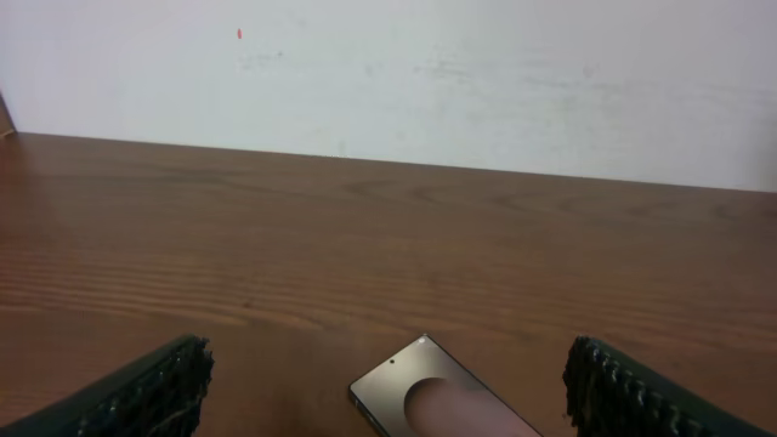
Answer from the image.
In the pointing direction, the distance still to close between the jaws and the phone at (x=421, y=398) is 11 cm.
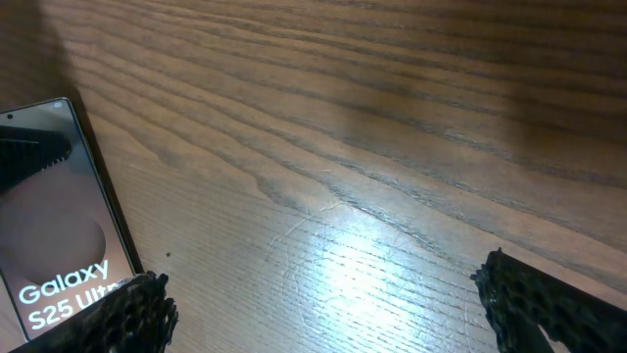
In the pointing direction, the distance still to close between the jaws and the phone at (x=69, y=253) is 11 cm.
